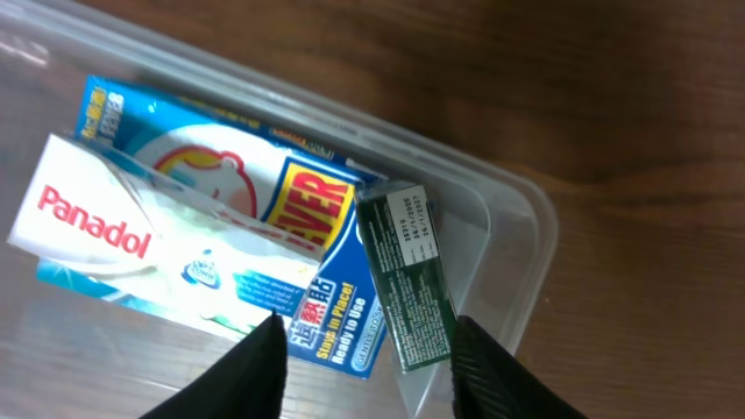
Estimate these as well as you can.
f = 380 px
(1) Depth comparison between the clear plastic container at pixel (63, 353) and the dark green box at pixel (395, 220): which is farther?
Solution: the clear plastic container
